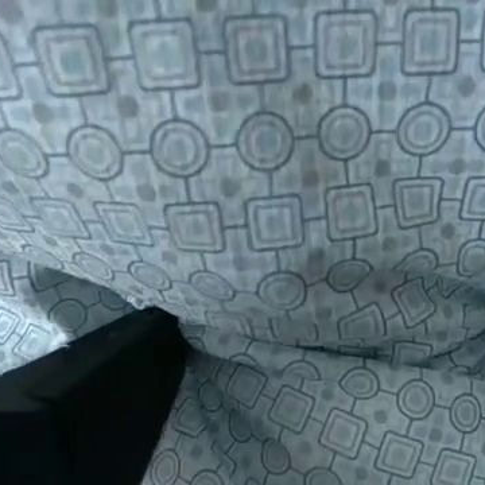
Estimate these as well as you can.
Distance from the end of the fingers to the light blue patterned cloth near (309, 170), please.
55 millimeters in a straight line.
